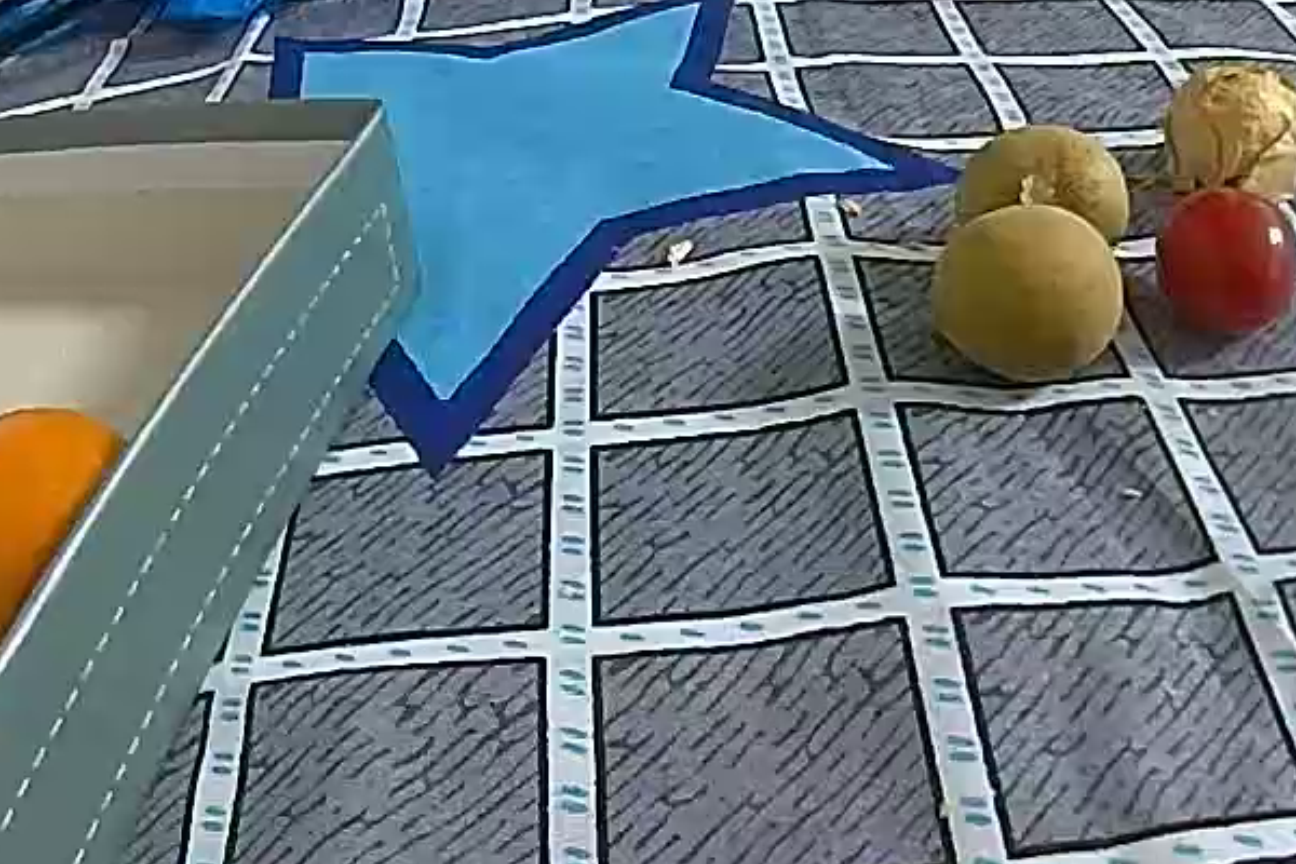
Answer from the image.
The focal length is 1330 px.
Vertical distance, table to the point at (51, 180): 0.025 meters
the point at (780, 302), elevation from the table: 0.000 meters
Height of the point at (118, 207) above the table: 0.020 meters
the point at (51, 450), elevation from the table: 0.032 meters
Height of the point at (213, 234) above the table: 0.015 meters
